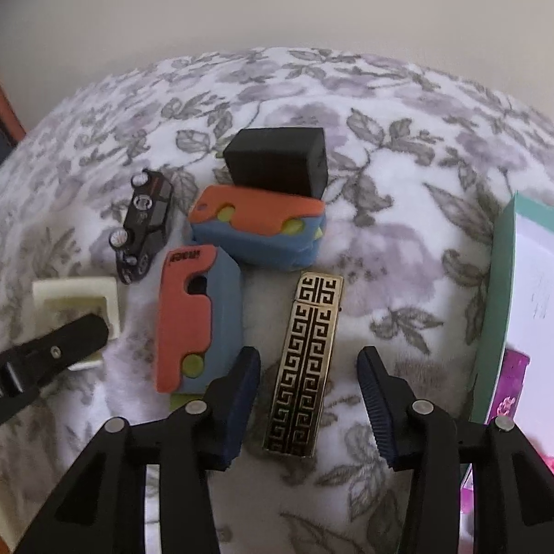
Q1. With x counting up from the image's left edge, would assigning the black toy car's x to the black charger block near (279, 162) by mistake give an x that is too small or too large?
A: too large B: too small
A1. B

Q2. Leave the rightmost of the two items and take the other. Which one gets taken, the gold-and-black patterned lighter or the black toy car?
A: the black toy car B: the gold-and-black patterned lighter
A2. A

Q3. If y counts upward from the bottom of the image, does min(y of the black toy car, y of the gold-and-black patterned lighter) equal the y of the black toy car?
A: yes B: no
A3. B

